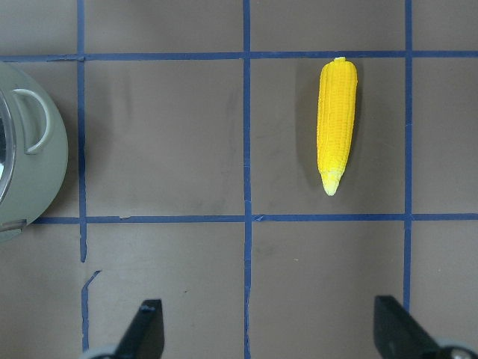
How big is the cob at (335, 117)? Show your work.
True size ≈ 18.8 cm
Opposite edges: (329, 195), (340, 57)
Apparent size = √((340 − 329)² + (195 − 57)²) = 138 px
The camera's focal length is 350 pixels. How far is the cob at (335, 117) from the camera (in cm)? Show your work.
Depth = focal length × true size ÷ apparent size = 350 × 18.8 ÷ 138 = 47.7 cm
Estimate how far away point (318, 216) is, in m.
0.515
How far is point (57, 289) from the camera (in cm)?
52.0
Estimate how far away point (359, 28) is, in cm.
50.3
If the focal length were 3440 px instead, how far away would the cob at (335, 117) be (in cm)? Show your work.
Depth = focal length × true size ÷ apparent size = 3440 × 18.8 ÷ 138 = 468.6 cm
